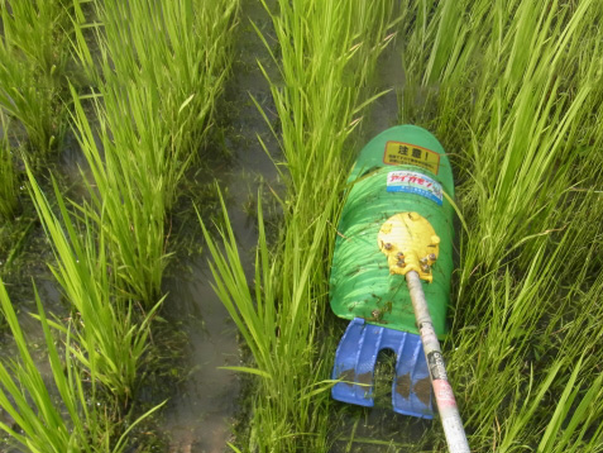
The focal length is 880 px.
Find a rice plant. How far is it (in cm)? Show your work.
Position in the image: (94, 301)
Edge pixels: (28, 170), (132, 395)
Apparent span = sqrt((132 - 28)**2 + (395 - 170)**2) = 248 px
Actual span ~ 45.6 cm
Distance = focal length * actual span / apparent span = 880 * 45.6 / 248 = 161.8 cm
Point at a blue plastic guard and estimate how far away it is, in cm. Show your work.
Position in the image: (365, 362)
Edge pixels: (339, 344), (430, 395)
Apparent span = sqrt((430 - 339)**2 + (395 - 344)**2) = 104 px
Actual span ~ 21.0 cm
Distance = focal length * actual span / apparent span = 880 * 21.0 / 104 = 177.7 cm
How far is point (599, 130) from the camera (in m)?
2.102
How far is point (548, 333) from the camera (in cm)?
189.5
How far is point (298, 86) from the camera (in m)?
1.885
